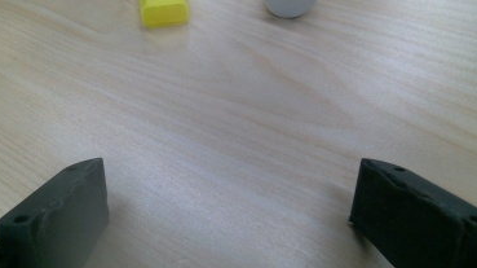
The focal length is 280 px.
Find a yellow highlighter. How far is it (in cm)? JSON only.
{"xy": [160, 16], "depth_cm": 14.0}
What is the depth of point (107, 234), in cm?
9.7
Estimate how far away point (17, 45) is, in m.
0.141
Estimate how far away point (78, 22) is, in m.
0.149
